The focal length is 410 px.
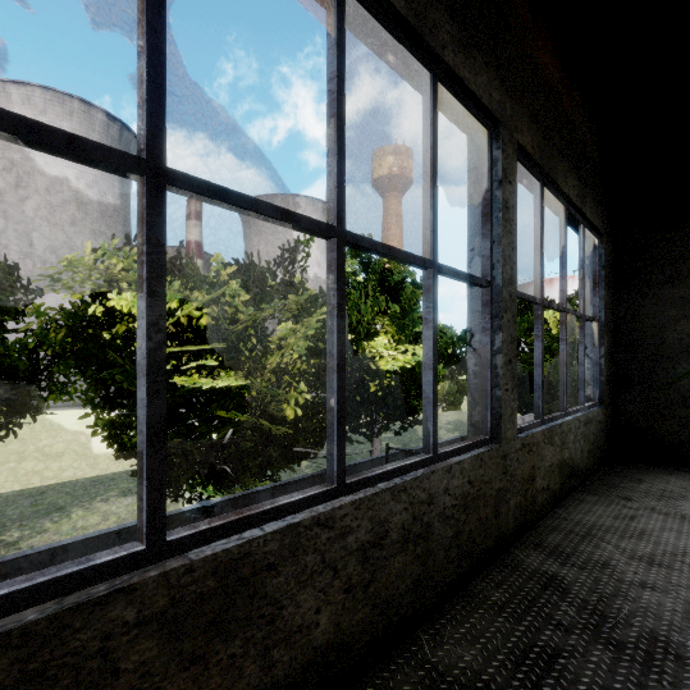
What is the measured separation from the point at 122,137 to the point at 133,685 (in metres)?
81.4

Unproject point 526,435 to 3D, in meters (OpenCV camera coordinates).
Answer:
(1.68, 0.85, 3.80)

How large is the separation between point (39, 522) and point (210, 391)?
12346 millimetres

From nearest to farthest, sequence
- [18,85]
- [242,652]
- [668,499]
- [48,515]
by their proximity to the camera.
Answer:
[242,652]
[668,499]
[48,515]
[18,85]

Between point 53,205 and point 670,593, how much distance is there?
73231mm

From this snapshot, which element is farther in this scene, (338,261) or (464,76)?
(464,76)

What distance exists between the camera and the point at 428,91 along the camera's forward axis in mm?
2810

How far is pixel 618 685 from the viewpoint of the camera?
1.98m

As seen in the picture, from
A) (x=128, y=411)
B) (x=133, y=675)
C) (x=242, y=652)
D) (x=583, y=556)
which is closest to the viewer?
(x=133, y=675)

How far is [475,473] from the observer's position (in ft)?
9.80

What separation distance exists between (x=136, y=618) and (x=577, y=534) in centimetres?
390

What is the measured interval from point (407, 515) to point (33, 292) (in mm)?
15326

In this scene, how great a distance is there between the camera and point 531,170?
423cm

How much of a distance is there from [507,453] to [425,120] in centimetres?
263

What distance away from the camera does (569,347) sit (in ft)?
76.9

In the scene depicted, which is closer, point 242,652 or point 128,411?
point 242,652

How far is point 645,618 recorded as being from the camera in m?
2.51

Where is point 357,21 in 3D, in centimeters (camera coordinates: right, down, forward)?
(7, -186, 245)

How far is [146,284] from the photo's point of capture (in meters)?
1.35

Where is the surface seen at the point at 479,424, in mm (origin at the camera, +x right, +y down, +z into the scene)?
(1146, 685, 3495)

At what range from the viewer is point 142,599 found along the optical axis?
1226 millimetres

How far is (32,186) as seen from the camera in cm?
5699
